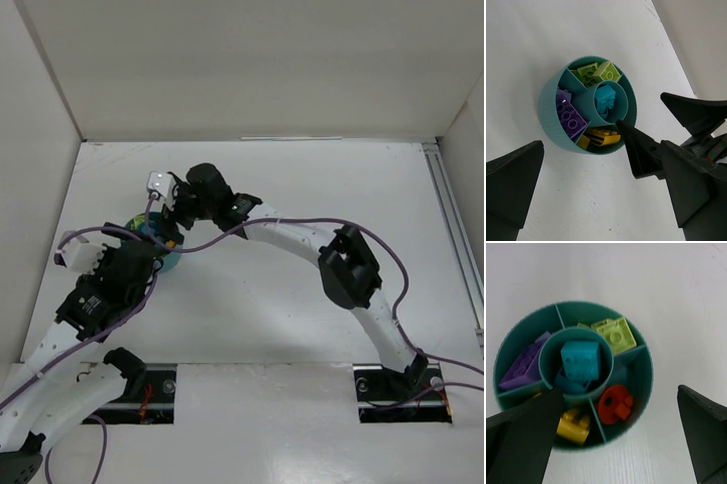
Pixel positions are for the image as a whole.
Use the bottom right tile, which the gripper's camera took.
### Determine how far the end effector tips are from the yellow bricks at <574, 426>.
6.4cm

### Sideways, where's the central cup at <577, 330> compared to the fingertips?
Left by 4.0cm

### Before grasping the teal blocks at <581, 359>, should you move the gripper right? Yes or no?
No

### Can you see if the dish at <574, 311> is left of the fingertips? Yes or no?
Yes

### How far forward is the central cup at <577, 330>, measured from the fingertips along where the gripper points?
5.8cm

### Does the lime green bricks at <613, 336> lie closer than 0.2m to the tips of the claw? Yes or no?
Yes

